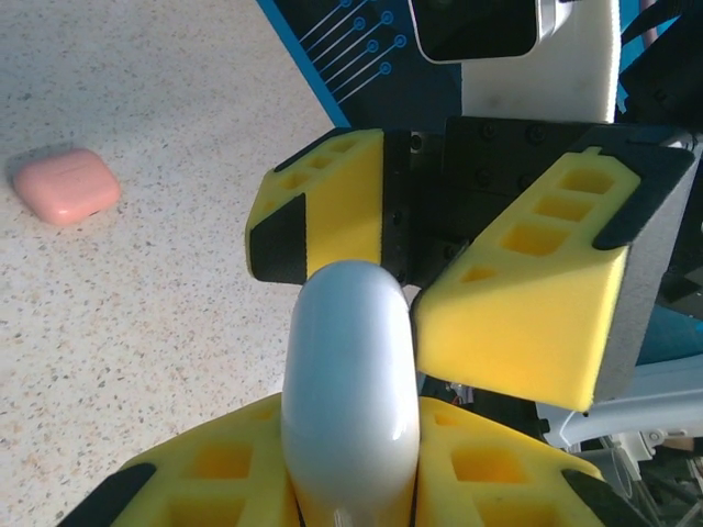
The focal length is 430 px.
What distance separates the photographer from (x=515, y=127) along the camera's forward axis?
13.3cm

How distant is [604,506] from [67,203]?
314 mm

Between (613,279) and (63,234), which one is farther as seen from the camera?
(63,234)

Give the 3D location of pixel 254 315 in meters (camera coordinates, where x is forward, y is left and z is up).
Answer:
(0.386, 0.088, -0.048)

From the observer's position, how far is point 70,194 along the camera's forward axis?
27.5 cm

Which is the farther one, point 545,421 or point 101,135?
point 545,421

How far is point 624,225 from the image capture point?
7.8 cm

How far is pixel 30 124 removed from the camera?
292mm

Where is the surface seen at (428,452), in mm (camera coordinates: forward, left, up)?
(63, -11, -28)

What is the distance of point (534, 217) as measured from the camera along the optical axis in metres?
0.088

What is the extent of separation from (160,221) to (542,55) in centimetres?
30.4

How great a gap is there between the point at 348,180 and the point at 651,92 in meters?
0.127

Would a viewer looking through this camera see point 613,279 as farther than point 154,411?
No

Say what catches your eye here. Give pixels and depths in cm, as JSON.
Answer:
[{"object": "pink case", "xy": [67, 186], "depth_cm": 27.5}, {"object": "white case", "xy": [352, 372], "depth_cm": 5.8}]

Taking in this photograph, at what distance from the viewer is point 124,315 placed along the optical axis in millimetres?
296

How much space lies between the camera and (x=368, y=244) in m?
0.152

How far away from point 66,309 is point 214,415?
127 mm

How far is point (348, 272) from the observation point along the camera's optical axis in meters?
0.073
